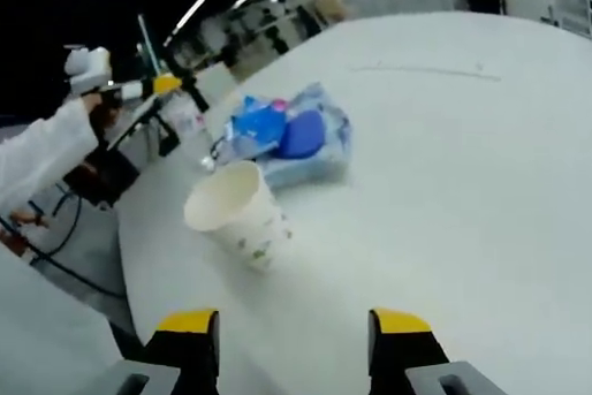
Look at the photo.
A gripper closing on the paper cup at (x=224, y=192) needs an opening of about 5.5 centimetres.
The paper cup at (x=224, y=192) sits 20.3 centimetres from the camera.
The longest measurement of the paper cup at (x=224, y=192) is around 9.0 centimetres.
